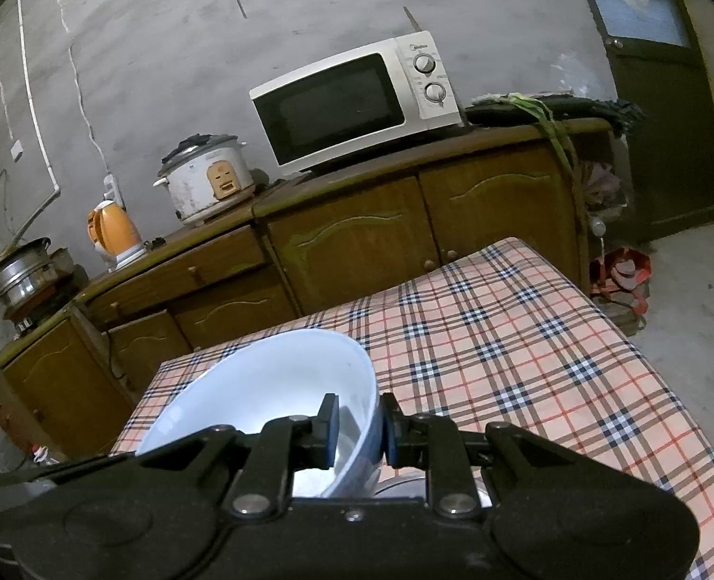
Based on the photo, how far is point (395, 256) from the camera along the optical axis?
0.841 metres

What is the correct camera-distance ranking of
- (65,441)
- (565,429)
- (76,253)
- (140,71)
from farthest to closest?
(76,253), (140,71), (65,441), (565,429)

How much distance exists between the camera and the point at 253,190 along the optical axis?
1.064 meters

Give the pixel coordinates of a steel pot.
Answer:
(16,279)

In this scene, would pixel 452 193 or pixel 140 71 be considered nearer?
pixel 452 193

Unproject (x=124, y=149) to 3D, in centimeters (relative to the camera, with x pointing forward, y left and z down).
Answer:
(120.1, 99.8, -63.1)

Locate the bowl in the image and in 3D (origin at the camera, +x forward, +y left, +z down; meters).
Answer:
(267, 383), at (0.173, 0.046, 0.048)

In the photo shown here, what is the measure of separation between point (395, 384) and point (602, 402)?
0.286m

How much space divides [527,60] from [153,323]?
5.168 feet

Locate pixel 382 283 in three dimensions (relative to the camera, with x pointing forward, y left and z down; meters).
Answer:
(0.871, -0.063, -0.017)

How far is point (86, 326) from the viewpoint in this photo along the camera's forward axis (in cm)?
99.0

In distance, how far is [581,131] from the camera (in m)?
0.674

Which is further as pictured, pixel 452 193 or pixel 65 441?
pixel 65 441

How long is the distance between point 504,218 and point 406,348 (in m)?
0.439

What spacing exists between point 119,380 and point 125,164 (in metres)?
0.912

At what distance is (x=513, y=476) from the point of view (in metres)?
0.061

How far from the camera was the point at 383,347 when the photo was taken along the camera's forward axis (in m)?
0.576

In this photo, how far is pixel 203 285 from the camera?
2.914 ft

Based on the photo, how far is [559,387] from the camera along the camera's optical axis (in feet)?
1.217
